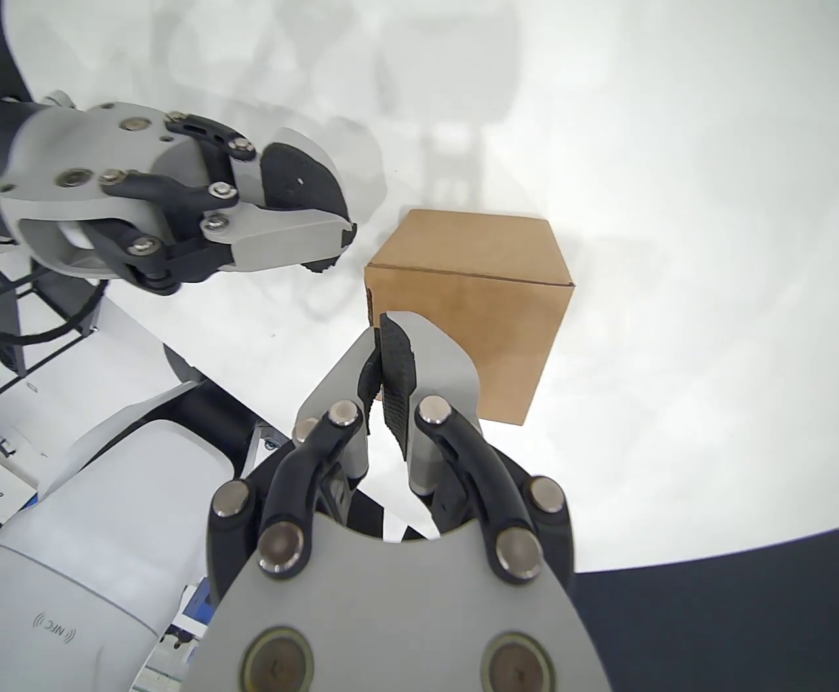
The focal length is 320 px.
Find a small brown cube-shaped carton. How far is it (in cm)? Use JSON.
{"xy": [490, 280], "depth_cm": 12.2}
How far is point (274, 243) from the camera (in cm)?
12.3
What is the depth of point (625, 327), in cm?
20.3
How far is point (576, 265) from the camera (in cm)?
19.0
